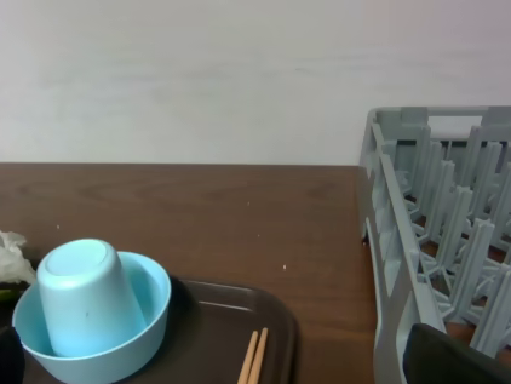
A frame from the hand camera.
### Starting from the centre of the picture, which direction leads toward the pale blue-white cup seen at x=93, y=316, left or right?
left

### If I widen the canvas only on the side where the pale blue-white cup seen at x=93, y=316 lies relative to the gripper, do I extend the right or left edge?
left

